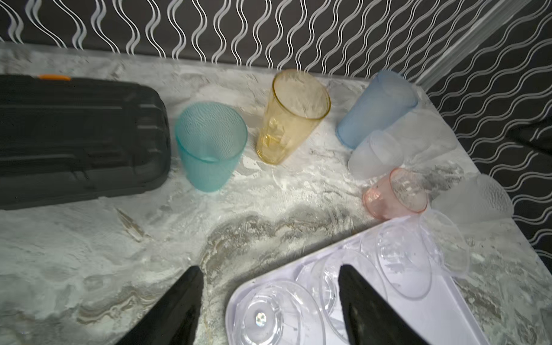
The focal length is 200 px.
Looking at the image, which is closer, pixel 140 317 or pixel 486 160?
pixel 140 317

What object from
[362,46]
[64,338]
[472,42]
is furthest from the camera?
[472,42]

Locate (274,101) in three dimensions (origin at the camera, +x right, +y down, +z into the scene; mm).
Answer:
(-3, -83, 249)

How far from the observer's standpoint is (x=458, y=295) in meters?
0.361

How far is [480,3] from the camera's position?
52.1 cm

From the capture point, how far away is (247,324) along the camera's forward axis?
253 millimetres

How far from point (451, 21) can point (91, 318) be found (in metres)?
0.918

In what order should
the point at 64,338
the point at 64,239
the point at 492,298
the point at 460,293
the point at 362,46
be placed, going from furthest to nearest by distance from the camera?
the point at 362,46 → the point at 492,298 → the point at 460,293 → the point at 64,239 → the point at 64,338

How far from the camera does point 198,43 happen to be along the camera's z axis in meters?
0.416

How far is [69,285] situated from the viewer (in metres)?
0.222

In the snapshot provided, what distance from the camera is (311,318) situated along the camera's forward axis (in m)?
0.284

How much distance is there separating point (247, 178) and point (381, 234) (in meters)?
0.258

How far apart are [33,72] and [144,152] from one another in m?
0.255

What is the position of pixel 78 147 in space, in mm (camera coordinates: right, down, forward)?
(-216, -25, 216)

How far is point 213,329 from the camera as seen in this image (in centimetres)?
24.8

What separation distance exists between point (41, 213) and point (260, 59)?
1.512ft

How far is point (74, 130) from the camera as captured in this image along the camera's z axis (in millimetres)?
222

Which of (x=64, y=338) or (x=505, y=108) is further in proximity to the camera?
(x=505, y=108)

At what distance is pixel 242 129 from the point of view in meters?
0.244

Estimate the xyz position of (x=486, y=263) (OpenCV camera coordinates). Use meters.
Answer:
(0.426, 0.172, 0.429)

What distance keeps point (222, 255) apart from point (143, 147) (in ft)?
0.539

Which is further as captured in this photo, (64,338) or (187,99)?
(187,99)

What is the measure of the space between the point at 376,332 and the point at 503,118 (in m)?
0.790
